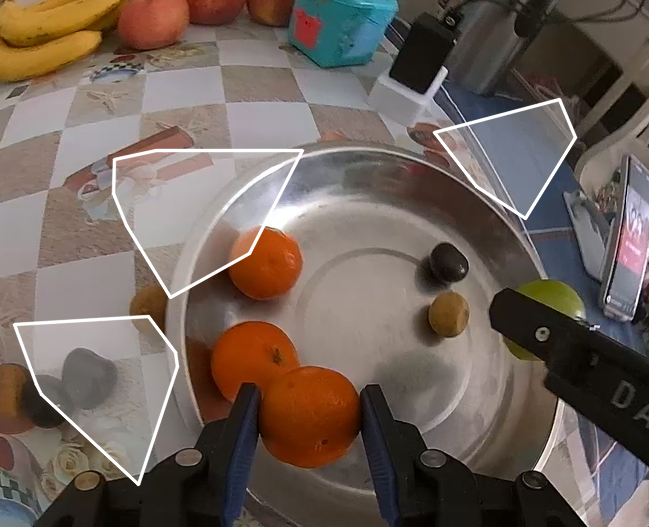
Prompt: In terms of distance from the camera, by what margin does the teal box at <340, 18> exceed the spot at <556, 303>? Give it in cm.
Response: About 14 cm.

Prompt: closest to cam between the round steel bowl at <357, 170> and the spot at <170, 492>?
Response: The spot at <170, 492>.

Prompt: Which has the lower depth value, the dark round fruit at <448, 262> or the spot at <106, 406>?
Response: The spot at <106, 406>.

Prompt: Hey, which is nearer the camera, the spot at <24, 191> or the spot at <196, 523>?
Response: The spot at <196, 523>.

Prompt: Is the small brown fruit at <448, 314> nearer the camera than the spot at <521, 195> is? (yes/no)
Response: Yes.

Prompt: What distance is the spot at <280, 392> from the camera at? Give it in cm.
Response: About 11 cm.

